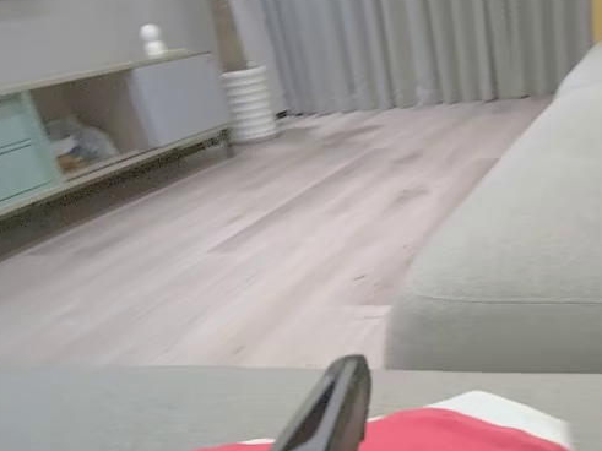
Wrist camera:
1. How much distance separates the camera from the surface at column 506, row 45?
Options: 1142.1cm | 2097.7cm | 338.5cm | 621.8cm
338.5cm
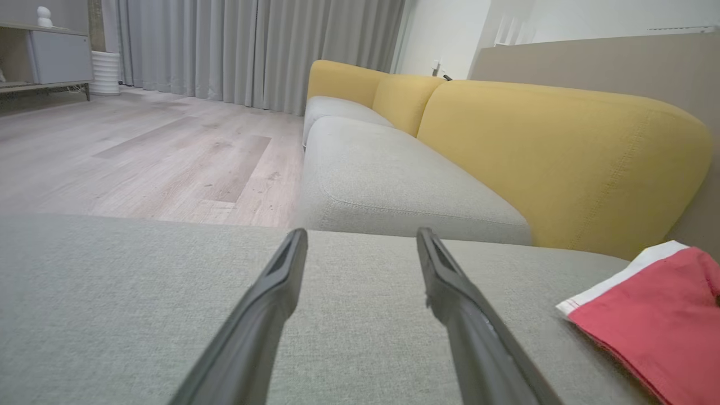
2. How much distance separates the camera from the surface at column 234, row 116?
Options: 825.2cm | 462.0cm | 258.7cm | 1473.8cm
258.7cm
